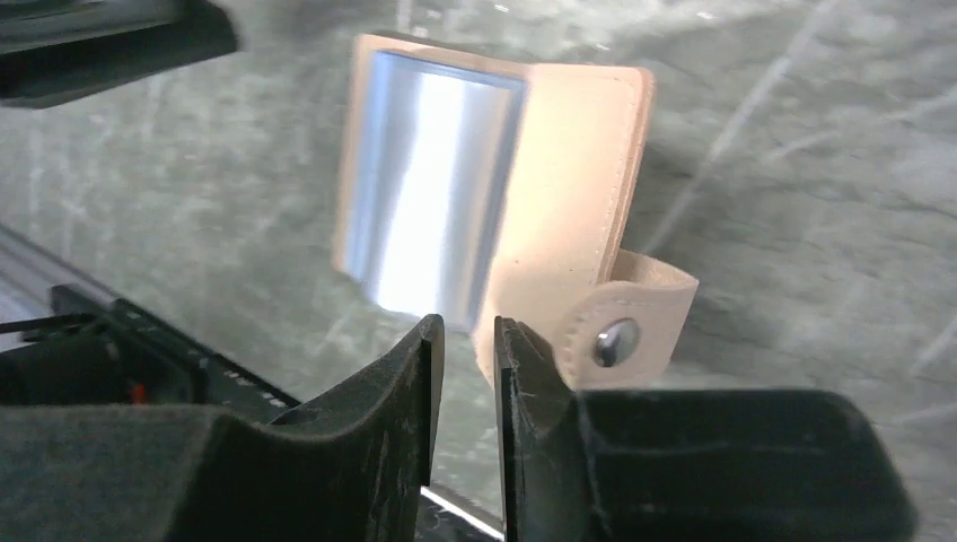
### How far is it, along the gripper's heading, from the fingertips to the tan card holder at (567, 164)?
Approx. 2.8 centimetres.

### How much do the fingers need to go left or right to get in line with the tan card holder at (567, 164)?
Probably 2.8 centimetres to the right.

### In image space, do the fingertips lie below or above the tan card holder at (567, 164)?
The fingertips appear below the tan card holder at (567, 164) in the image.

